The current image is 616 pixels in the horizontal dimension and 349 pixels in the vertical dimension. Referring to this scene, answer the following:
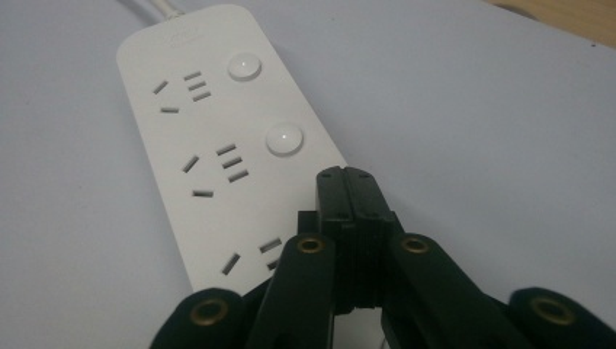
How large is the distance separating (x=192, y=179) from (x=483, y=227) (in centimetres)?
12.4

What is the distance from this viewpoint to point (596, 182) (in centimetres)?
14.8

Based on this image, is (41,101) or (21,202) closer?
(21,202)

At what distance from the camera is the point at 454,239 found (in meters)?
0.137

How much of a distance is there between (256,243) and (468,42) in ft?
0.563

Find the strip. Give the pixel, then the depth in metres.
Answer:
(218,137), 0.122 metres

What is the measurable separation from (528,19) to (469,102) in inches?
3.12

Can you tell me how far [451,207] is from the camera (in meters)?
0.143

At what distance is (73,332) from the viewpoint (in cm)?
12.3

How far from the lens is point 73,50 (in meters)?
0.185

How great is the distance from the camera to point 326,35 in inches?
7.42

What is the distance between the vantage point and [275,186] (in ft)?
0.370

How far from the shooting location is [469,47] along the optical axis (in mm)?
184

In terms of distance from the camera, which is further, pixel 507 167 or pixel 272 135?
pixel 507 167

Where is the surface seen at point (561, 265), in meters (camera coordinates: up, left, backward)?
(-0.038, -0.107, -0.132)

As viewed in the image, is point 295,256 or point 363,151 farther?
point 363,151

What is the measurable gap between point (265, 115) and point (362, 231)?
0.073 metres

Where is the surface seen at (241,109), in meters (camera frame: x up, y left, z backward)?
(0.027, 0.026, -0.128)
